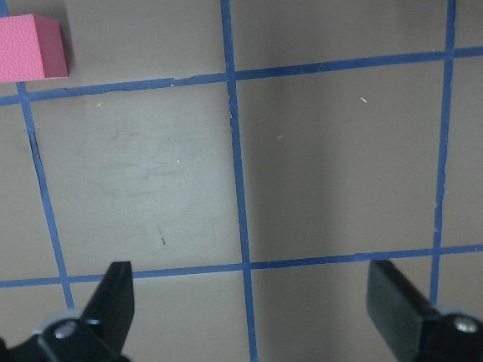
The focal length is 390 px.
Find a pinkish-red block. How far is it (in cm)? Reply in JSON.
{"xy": [20, 46], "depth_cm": 37.0}
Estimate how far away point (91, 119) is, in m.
0.45
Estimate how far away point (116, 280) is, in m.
0.13
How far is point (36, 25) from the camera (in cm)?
36.8
